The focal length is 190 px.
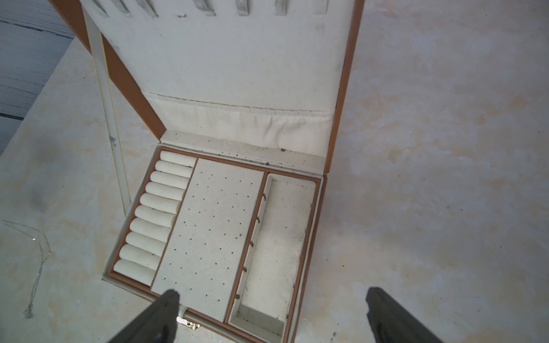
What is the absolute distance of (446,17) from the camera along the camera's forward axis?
287 millimetres

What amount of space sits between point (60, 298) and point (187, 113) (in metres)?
0.330

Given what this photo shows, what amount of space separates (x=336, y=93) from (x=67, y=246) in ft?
1.460

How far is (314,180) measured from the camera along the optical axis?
7.93 inches

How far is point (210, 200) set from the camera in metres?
0.215

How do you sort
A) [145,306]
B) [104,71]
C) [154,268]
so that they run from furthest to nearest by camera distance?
[145,306]
[154,268]
[104,71]

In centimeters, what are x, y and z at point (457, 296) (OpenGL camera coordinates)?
(19.6, -11.1, -20.2)

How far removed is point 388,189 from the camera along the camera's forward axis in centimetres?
24.1

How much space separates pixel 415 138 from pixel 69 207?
1.815 feet

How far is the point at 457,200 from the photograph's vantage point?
224 millimetres

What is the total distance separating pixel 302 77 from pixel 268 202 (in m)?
0.119

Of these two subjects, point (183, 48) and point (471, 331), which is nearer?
point (183, 48)

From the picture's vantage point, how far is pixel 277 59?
0.145 metres

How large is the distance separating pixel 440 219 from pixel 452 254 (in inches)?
1.44

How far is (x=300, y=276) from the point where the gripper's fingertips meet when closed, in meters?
0.093

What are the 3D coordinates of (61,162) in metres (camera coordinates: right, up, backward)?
(-0.402, 0.037, -0.365)

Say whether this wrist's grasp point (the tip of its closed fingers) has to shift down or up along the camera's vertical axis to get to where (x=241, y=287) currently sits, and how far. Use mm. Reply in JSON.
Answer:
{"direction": "down", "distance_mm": 45}

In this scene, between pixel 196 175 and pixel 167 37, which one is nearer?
pixel 167 37

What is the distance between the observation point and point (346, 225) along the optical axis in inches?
9.43

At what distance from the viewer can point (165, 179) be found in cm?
23.3

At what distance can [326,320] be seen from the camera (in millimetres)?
218

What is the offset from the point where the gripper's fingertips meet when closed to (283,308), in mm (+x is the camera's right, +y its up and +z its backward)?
(11, -62, -90)

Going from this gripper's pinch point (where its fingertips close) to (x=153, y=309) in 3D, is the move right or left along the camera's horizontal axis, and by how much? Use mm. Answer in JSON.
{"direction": "left", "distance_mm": 47}

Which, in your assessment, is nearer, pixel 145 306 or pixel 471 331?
pixel 471 331

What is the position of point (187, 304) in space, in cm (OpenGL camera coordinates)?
(-8.4, -11.2, -19.1)

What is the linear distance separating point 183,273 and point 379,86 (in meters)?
0.341

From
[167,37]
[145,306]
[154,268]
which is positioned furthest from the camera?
[145,306]
